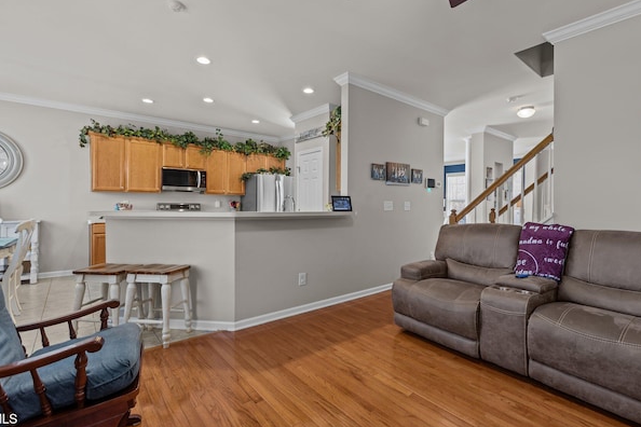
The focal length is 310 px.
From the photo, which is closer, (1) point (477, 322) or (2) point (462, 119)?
(1) point (477, 322)

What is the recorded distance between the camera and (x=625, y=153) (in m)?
2.52

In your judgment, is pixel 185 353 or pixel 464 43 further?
pixel 464 43

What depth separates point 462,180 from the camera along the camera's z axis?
9.60 m

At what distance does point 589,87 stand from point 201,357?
398 cm

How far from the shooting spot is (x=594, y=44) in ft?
8.71

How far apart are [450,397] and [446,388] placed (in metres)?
0.09

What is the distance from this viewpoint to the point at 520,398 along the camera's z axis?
186 cm

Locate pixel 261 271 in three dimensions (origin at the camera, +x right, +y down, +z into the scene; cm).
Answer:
(-58, 57, 311)

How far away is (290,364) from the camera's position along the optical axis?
7.53 feet

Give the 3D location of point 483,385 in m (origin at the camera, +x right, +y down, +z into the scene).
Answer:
(1.06, 1.11, 2.00)

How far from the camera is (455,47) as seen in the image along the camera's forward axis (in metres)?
3.08

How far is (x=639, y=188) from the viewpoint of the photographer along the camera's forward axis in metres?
2.46

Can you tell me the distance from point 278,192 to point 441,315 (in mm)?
4356

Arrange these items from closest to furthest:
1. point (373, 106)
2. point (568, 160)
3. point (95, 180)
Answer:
point (568, 160) → point (373, 106) → point (95, 180)

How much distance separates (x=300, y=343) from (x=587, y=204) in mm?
2811

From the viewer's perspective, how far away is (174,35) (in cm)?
288

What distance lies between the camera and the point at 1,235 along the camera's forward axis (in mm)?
4135

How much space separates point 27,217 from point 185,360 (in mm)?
4188

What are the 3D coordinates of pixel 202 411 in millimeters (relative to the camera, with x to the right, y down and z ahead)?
(-668, 1123, 1795)

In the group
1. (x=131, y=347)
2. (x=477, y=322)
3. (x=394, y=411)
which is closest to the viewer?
(x=131, y=347)

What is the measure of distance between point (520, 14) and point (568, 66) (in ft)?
2.39

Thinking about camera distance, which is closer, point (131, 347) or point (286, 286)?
point (131, 347)
